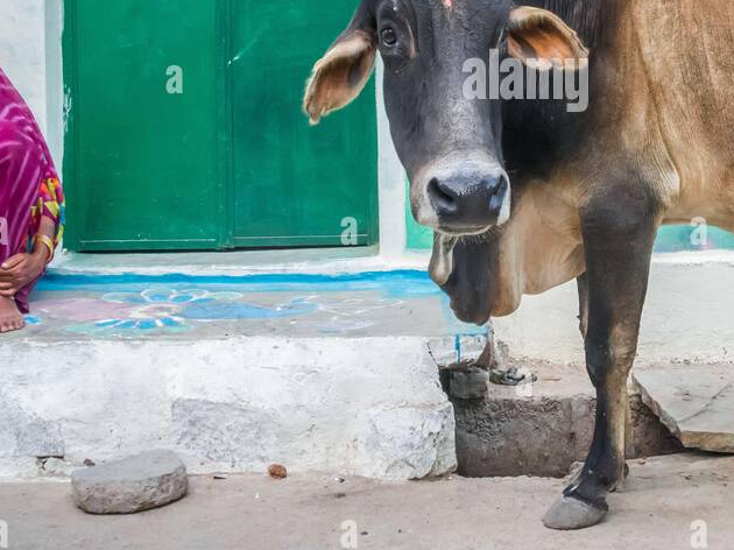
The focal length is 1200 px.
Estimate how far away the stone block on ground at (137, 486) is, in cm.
359.0
